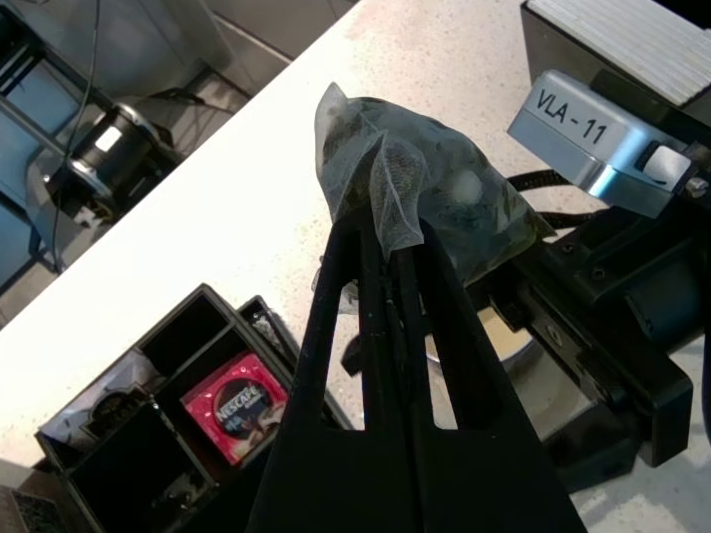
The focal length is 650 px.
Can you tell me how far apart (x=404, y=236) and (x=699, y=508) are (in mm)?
374

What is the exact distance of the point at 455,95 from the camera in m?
0.619

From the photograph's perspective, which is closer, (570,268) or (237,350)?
(570,268)

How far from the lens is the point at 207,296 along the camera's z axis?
484mm

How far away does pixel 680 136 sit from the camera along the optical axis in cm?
20.8

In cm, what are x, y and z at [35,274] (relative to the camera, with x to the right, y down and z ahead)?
(-97.8, 2.5, 196.8)

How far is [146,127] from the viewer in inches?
55.44

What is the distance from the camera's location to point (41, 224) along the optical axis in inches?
67.79

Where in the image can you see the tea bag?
(420, 179)

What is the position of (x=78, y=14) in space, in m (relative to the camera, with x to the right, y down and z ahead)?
(-0.655, -0.598, 1.521)

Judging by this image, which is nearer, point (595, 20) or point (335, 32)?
point (595, 20)

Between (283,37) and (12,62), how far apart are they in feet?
1.950

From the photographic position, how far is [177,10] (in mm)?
1638

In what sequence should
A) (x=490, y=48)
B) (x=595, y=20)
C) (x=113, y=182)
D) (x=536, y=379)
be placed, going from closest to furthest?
(x=595, y=20), (x=536, y=379), (x=490, y=48), (x=113, y=182)

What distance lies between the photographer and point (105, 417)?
1.591 ft

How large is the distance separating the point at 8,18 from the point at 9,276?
0.961m

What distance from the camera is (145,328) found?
0.601m

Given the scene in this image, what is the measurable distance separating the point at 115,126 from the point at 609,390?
1.320 m
